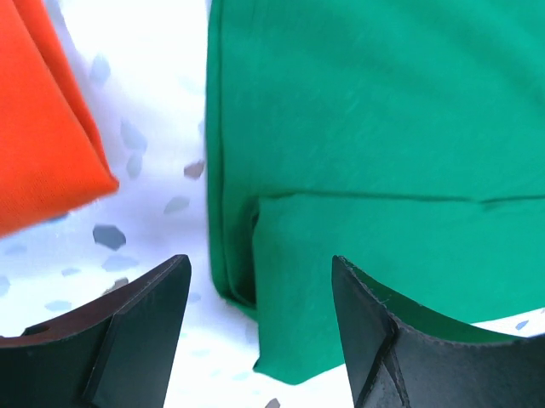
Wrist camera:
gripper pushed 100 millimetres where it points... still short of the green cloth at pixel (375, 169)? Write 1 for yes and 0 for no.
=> 0
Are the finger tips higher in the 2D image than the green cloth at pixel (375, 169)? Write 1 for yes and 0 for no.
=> 0
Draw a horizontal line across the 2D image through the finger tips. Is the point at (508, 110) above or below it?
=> above
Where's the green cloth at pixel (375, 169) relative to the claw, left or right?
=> right
